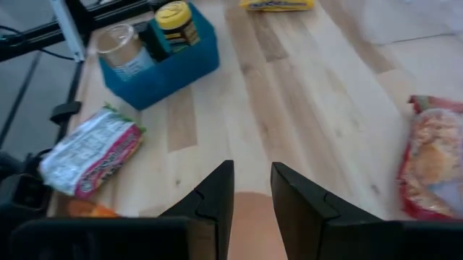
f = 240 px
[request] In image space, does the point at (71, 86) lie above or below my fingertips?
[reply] Above.
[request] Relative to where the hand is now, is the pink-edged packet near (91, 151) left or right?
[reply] Left.
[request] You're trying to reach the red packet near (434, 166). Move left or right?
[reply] Right.
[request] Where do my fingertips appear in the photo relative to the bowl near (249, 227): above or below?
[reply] Above.
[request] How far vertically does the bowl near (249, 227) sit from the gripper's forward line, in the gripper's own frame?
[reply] 0.137 metres down.
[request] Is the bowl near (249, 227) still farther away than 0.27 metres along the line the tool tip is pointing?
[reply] No.
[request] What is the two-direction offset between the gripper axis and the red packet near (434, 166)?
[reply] 0.176 metres right / 0.050 metres down.
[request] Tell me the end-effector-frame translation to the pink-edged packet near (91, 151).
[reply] 0.200 metres left / 0.080 metres down / 0.188 metres forward.
